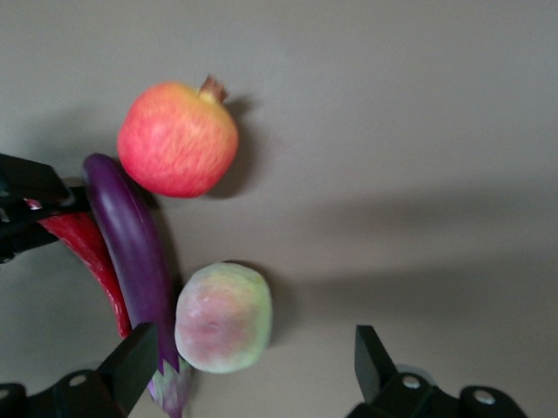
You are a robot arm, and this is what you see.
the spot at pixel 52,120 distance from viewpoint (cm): 29.3
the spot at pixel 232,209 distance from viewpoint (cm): 28.0
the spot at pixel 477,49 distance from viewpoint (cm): 23.4
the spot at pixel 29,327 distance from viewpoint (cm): 33.4
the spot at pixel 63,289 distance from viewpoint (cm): 32.0
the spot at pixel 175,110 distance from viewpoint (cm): 20.6
